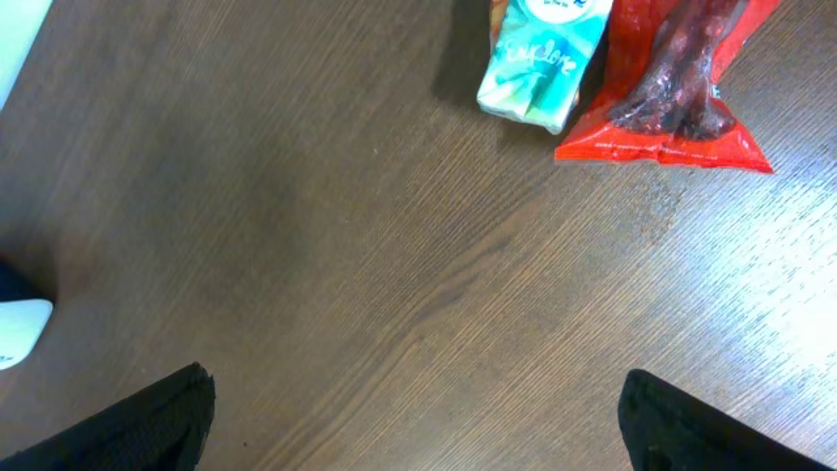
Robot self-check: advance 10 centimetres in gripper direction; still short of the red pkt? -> Yes.
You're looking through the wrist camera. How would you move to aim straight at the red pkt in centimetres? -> Right: 12.7 centimetres, up: 3.5 centimetres.
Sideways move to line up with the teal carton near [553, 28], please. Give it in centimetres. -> Right: 7.5 centimetres.
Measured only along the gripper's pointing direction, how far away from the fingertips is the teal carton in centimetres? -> 18.7 centimetres.
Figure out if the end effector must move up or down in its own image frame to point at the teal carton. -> Up.
